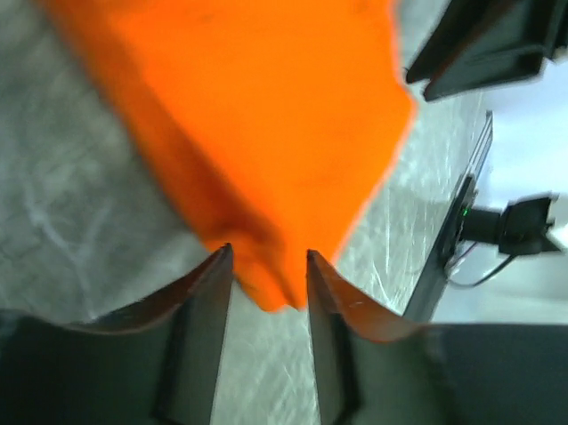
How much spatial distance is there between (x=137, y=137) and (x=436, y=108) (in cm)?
41.1

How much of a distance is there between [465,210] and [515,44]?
40.4cm

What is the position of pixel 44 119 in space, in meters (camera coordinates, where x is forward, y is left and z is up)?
(0.118, 0.082, 0.032)

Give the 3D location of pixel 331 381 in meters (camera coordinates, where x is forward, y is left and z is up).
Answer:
(0.075, -0.010, -0.037)

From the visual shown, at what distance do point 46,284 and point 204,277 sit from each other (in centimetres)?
6.7

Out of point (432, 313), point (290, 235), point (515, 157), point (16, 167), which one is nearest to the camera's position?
point (16, 167)

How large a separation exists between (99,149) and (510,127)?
2.742 ft

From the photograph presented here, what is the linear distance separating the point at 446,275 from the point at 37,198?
608 millimetres

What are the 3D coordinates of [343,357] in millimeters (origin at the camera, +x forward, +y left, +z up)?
(61, -10, -26)

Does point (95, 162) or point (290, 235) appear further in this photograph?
point (290, 235)

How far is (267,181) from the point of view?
0.534ft

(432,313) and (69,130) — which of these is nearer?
(69,130)

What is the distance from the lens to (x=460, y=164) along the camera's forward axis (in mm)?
588

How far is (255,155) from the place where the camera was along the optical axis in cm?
15.8

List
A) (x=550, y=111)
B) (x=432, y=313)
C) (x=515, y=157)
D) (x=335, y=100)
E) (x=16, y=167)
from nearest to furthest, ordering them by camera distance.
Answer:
(x=16, y=167) < (x=335, y=100) < (x=432, y=313) < (x=550, y=111) < (x=515, y=157)

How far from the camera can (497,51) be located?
235 mm

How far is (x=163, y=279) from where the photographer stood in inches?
6.48

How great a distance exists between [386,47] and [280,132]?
123 mm

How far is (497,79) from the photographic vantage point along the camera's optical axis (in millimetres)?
253

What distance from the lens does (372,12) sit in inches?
8.56

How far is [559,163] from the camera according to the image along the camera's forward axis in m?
0.735

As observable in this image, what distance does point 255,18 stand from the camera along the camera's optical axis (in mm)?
147

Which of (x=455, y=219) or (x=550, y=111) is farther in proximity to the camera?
(x=550, y=111)
